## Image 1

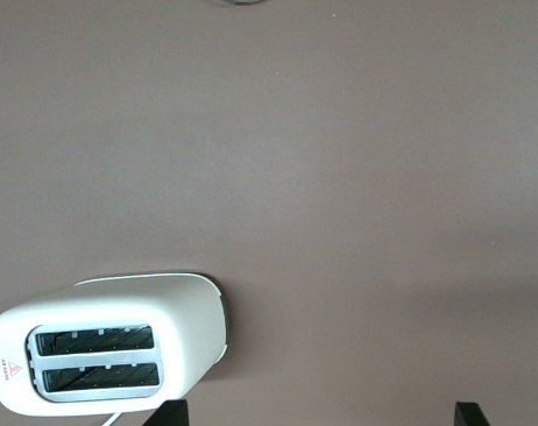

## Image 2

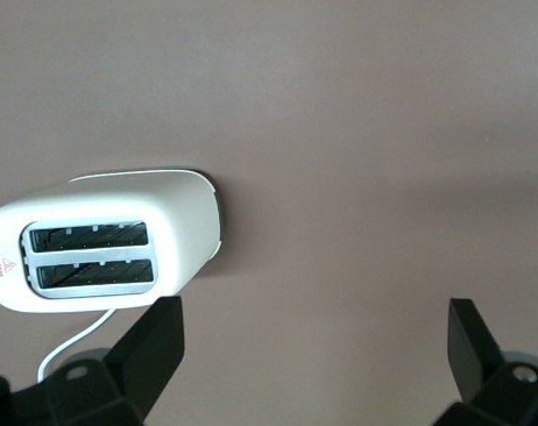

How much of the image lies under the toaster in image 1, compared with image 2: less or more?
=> Less
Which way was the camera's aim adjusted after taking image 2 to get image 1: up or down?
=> Up
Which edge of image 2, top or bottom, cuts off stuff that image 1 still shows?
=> Top
